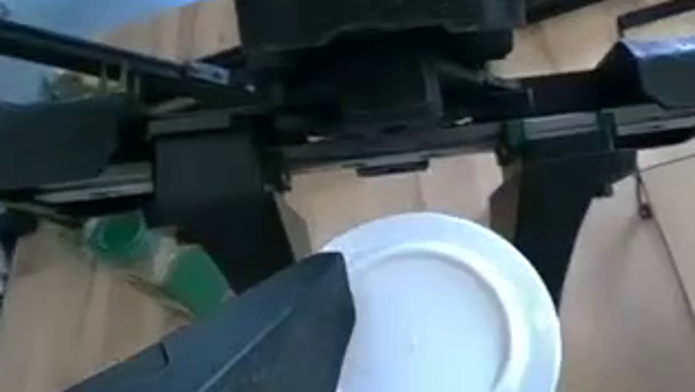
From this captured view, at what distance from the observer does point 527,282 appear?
0.12 m

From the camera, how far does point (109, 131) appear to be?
6.42 inches

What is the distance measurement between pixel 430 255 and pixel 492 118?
0.06 meters

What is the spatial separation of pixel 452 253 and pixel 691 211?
1.127ft

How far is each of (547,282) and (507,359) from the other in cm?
6.1

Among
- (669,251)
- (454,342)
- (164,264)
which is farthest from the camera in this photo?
(164,264)

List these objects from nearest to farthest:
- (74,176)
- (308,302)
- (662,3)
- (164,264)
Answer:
(308,302), (74,176), (164,264), (662,3)

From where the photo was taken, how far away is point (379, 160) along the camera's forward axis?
19.1cm

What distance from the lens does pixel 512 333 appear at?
11.4cm

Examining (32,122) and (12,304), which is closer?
(32,122)

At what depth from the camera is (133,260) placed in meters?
0.49

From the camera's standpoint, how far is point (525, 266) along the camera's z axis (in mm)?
120

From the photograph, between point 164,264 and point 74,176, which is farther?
point 164,264

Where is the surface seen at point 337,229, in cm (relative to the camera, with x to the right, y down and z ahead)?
(-0.5, 2.5, 55.7)

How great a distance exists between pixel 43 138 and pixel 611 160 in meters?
0.12

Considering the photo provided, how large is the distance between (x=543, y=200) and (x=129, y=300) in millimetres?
490

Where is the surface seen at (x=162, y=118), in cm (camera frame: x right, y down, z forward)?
(-3.9, -1.7, 16.4)

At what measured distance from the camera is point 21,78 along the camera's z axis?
0.64m

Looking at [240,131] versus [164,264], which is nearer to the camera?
[240,131]

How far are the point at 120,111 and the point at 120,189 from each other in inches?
0.94

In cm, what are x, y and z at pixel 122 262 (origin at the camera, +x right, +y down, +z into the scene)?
(-13.9, 4.2, 49.5)

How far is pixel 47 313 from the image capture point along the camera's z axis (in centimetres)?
62.3

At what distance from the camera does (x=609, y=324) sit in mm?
435
